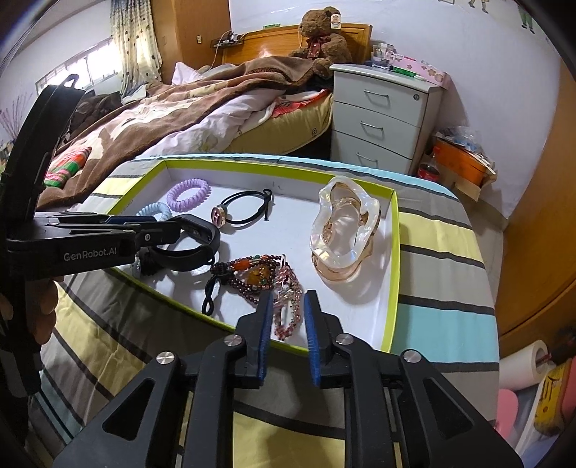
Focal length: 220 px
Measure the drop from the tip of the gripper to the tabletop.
2.2 centimetres
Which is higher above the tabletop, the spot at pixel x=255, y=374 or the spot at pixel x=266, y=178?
the spot at pixel x=255, y=374
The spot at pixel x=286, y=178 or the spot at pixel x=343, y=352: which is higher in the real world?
the spot at pixel x=343, y=352
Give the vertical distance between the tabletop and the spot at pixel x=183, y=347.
0.0 centimetres
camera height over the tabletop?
14.5 centimetres
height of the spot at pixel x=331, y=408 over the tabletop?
0.0 centimetres
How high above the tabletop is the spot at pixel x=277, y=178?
1.7 centimetres
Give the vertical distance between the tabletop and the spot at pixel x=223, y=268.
1.6 centimetres
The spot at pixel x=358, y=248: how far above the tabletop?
3.2 centimetres
